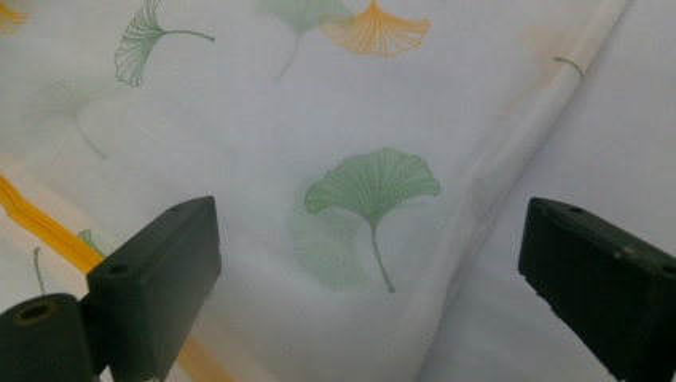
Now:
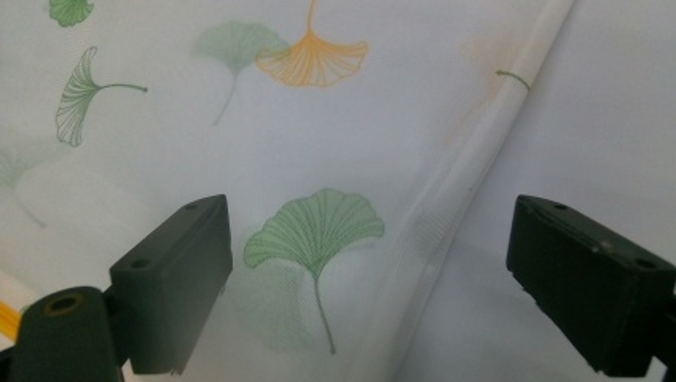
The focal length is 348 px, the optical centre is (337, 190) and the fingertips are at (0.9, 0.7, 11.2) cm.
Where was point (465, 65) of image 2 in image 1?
[523, 49]
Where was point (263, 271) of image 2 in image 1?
[323, 217]
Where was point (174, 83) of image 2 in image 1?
[240, 36]
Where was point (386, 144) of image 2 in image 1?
[444, 113]
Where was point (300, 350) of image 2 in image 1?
[357, 290]
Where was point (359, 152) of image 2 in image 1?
[418, 118]
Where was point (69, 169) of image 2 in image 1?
[129, 107]
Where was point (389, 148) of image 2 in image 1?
[447, 118]
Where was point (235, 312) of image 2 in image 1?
[295, 251]
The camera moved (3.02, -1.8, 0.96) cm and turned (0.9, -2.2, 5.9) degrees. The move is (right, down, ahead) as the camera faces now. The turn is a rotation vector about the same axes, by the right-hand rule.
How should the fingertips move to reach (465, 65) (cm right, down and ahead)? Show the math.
Same point in image 1: (523, 49)
Lens distortion: small
Corrected for the turn = (523, 49) rotated by (-0.9, 2.2, -5.9) degrees = (524, 33)
Parallax in x = 524 - 465 = 59 px
Pixels from centre = 524 - 337 = 187 px
Depth = (focal length × move right - pixels from centre × move ahead) / parallax = (348 × 3.02 - 187 × 0.96) / 59 = (1050.96 - 179.52) / 59 = 871.44 / 59 = 14.8 cm
Right of the camera = (x - centre x) × depth / focal length = (465 - 337) × 14.8 / 348 = 5.4 cm
Down from the camera = (y - centre y) × depth / focal length = (65 - 190) × 14.8 / 348 = -5.3 cm
From the fingertips = (right, down, depth) - fingertips = (5.4, -5.3, 14.8) - (0.9, 0.7, 11.2) = (4.5, -6.0, 3.6) cm
Between the fingers? no
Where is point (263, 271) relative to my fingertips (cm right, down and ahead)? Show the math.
Same point in image 1: (323, 217)
Lens distortion: small
Corrected for the turn = (323, 217) rotated by (-0.9, 2.2, -5.9) degrees = (339, 223)
Parallax in x = 339 - 263 = 76 px
Pixels from centre = 339 - 337 = 2 px
Depth = (focal length × move right - pixels from centre × move ahead) / parallax = (348 × 3.02 - 2 × 0.96) / 76 = (1050.96 - 1.92) / 76 = 1049.04 / 76 = 13.8 cm
Right of the camera = (x - centre x) × depth / focal length = (263 - 337) × 13.8 / 348 = -2.9 cm
Down from the camera = (y - centre y) × depth / focal length = (271 - 190) × 13.8 / 348 = 3.2 cm
From the fingertips = (right, down, depth) - fingertips = (-2.9, 3.2, 13.8) - (0.9, 0.7, 11.2) = (-3.8, 2.5, 2.6) cm
Between the fingers? no
